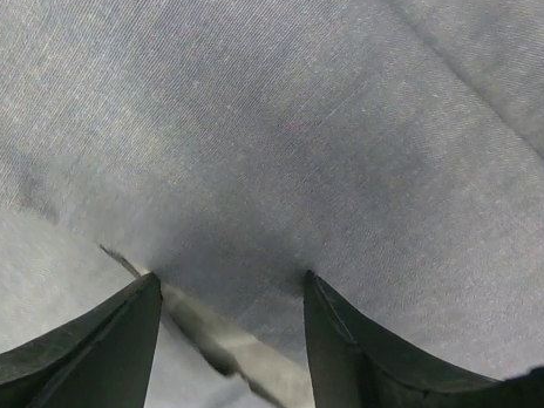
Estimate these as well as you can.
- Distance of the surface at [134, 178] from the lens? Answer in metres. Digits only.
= 0.128
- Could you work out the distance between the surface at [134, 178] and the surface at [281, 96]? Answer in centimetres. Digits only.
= 4.7
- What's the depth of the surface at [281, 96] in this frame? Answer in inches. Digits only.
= 4.5
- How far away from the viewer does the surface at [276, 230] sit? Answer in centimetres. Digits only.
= 13.9
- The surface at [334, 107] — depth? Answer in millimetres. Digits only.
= 117
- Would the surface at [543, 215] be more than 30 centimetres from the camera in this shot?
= no
